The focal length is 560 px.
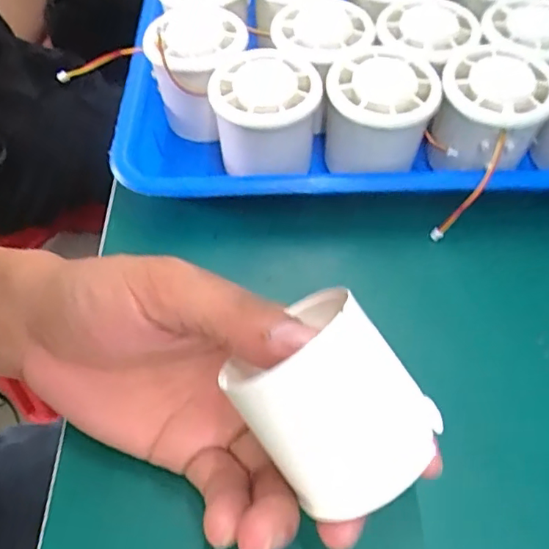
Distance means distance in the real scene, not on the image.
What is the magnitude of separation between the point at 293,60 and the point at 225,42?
0.040 metres

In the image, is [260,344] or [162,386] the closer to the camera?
[260,344]

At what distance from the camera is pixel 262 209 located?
1.069 feet

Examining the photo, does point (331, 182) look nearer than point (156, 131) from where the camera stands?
Yes

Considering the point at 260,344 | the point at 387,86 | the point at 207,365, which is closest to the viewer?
the point at 260,344

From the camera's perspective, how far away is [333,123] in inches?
10.94

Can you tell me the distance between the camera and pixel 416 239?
304 millimetres

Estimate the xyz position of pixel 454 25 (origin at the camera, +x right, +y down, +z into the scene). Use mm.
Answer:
(100, -138, 314)

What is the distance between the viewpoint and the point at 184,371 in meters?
0.220

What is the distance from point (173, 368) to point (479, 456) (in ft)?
0.709

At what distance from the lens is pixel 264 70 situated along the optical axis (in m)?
0.289

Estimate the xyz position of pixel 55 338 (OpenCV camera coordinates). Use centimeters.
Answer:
(-8.2, 2.4, 21.0)

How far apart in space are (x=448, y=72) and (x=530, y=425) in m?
0.205

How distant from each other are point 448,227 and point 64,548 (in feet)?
0.762

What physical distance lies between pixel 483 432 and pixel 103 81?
592 mm

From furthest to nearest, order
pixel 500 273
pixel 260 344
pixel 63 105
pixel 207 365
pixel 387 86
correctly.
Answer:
1. pixel 63 105
2. pixel 500 273
3. pixel 387 86
4. pixel 207 365
5. pixel 260 344

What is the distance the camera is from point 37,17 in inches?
32.56

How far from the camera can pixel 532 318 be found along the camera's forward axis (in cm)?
31.4

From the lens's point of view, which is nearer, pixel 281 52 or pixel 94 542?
pixel 94 542

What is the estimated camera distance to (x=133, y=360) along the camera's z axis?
0.709 ft

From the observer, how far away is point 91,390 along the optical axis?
0.728 ft

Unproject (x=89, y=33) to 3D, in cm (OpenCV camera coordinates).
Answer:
(-25.9, -33.8, 79.3)

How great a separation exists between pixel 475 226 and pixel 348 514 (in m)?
0.183
